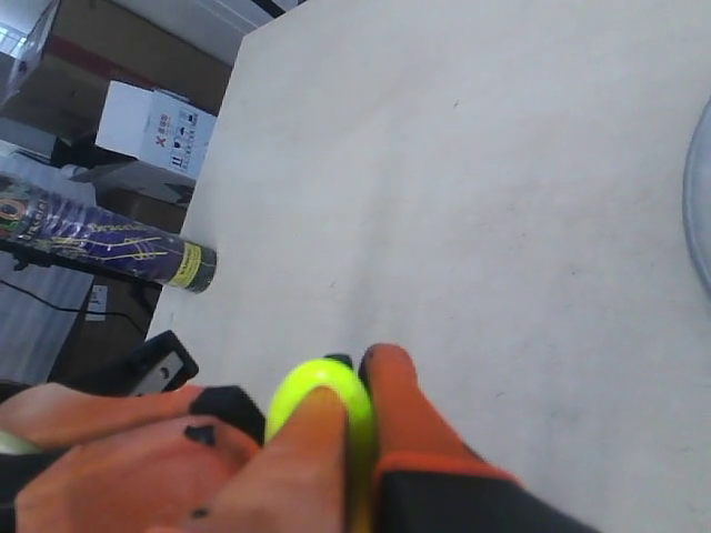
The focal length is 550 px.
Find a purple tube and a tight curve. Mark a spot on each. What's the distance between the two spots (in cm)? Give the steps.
Purple tube: at (112, 250), depth ≈ 62.5 cm
Tight curve: at (330, 383), depth ≈ 9.9 cm
Offset across the image ≈ 27.0 cm
Depth offset = 62.5 − 9.9 = 52.6 cm
Total distance = √(offset across the image² + depth offset²) = √(27.0² + 52.6²) = 59.1 cm
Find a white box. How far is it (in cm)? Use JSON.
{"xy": [157, 127], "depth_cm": 162.2}
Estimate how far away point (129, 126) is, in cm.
158.2
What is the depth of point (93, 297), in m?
1.752
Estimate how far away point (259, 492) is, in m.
0.067
